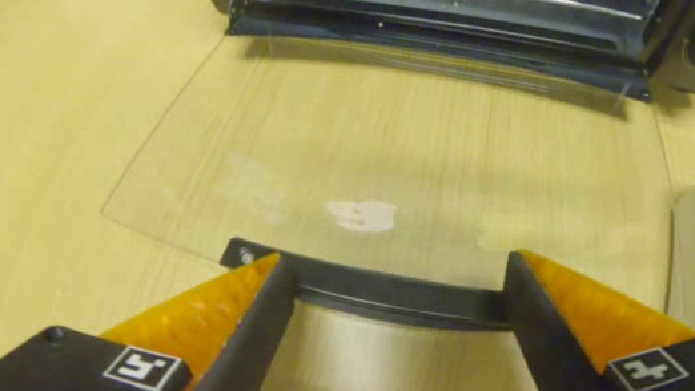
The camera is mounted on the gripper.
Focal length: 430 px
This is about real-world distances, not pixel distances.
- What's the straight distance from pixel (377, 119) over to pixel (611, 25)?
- About 6.3 inches.
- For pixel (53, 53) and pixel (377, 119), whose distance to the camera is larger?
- Pixel (53, 53).
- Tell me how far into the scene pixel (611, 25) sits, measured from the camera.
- About 8.0 inches.
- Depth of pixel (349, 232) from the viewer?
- About 8.3 inches.
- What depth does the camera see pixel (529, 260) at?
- About 5.6 inches.
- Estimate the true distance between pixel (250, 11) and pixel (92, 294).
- About 8.7 inches.
